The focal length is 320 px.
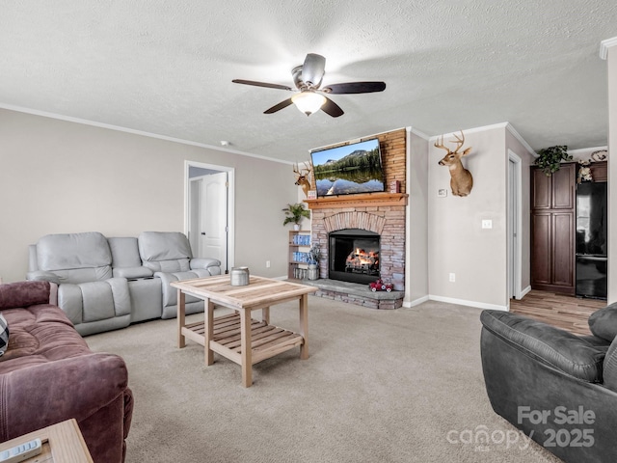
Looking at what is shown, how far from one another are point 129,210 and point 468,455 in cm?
441

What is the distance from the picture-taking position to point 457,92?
299 cm

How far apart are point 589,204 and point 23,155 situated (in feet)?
24.4

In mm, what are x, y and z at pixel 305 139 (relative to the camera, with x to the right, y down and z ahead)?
(-50, -1372, 4703)

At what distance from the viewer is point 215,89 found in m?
2.97

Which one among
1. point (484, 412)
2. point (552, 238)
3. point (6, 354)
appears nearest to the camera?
point (6, 354)

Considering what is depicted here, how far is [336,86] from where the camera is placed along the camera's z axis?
2303 millimetres

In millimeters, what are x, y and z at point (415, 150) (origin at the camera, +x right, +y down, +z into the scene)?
(1446, -1093, 4285)

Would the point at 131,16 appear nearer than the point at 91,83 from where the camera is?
Yes

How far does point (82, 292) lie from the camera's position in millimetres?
3020

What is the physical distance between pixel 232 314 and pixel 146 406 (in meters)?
1.30

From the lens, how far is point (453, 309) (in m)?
4.05

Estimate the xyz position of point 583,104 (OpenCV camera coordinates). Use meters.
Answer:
(2.85, -1.31, 3.27)

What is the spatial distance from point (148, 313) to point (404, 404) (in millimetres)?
2830

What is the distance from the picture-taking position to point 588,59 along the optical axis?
237 cm

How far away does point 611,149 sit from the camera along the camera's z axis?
2.12m

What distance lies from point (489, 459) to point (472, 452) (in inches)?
2.7

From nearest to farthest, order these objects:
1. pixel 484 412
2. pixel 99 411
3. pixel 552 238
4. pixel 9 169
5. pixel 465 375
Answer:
pixel 99 411
pixel 484 412
pixel 465 375
pixel 9 169
pixel 552 238

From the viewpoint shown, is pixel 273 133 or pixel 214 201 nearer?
pixel 273 133

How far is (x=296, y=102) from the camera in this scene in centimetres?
246

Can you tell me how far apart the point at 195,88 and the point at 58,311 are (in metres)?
2.17

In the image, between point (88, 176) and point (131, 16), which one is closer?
point (131, 16)

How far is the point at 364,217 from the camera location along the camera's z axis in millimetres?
4684
